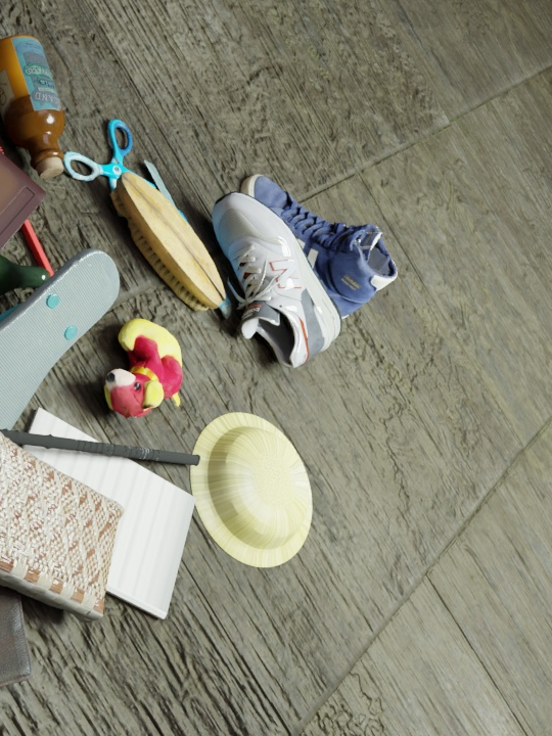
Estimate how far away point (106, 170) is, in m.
1.129
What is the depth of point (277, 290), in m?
1.119
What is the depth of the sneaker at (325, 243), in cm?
124.0
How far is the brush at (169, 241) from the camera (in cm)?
111.9
